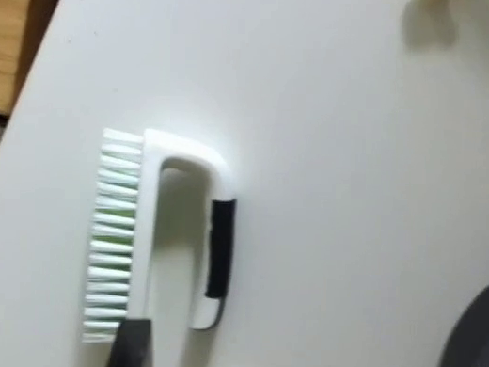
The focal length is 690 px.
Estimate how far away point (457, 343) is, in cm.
32.0
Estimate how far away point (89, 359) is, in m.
0.372
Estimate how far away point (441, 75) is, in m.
0.309
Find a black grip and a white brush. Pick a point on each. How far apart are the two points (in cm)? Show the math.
Black grip: pixel (223, 207), depth ≈ 32.0 cm
White brush: pixel (135, 155), depth ≈ 31.3 cm
Offset across the image ≈ 4.6 cm
Depth offset = 32.0 - 31.3 = 0.7 cm
Straight-line distance = √(offset across the image² + depth offset²) = √(4.6² + 0.7²) = 4.7 cm
